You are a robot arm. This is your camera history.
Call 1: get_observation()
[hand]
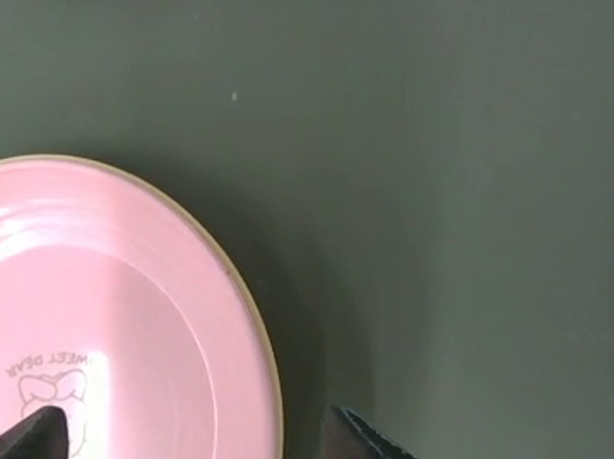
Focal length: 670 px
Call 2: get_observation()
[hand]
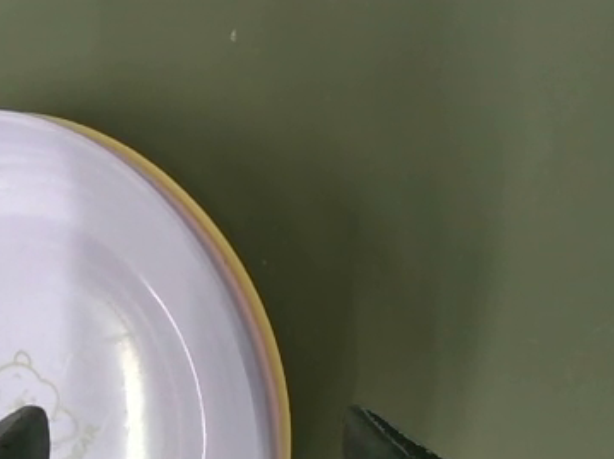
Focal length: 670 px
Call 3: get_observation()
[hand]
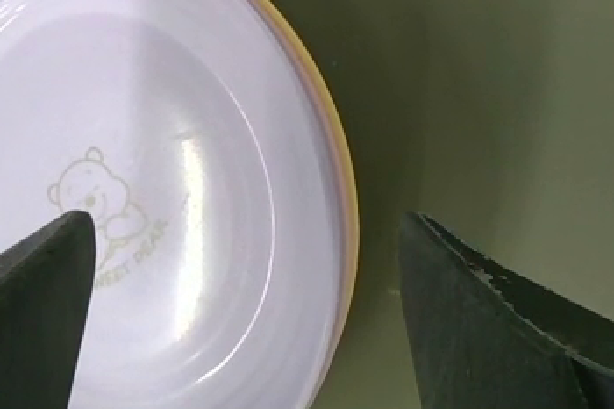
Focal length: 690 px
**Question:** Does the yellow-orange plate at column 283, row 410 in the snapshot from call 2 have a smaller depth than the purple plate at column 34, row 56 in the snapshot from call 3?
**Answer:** yes

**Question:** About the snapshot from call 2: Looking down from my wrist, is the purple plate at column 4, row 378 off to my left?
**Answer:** yes

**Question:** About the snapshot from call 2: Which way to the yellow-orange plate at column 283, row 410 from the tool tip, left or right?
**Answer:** right

